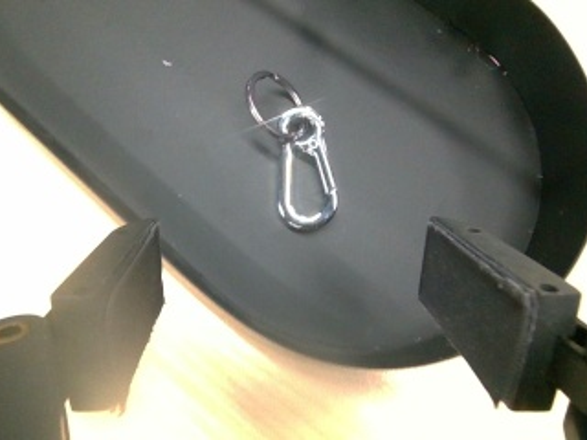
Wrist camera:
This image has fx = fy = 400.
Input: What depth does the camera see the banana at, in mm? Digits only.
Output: banana not found
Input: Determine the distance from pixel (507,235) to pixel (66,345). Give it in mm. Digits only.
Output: 157
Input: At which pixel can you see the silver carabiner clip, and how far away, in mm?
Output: (299,162), 164 millimeters
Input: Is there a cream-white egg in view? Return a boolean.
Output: false
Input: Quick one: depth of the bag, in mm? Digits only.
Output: not visible
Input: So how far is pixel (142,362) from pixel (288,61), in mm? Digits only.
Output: 137
